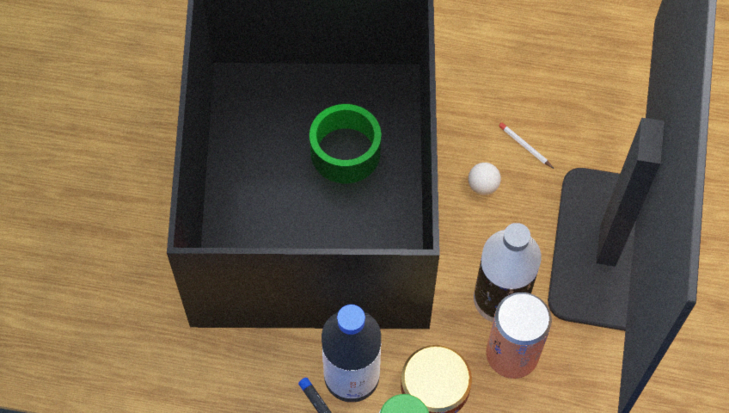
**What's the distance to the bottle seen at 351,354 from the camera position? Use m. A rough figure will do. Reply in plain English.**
The estimated depth of the bottle seen at 351,354 from the camera is 1.4 metres.

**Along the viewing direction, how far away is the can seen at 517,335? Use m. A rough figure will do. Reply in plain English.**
Looking through the camera, the can seen at 517,335 is about 1.5 metres away.

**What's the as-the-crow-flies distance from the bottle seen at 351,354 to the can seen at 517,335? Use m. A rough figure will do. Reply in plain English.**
In the real scene, the bottle seen at 351,354 and the can seen at 517,335 are separated by 0.2 metres, point to point.

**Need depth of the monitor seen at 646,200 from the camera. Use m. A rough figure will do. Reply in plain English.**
The monitor seen at 646,200 has a depth from the camera of 1.4 metres.

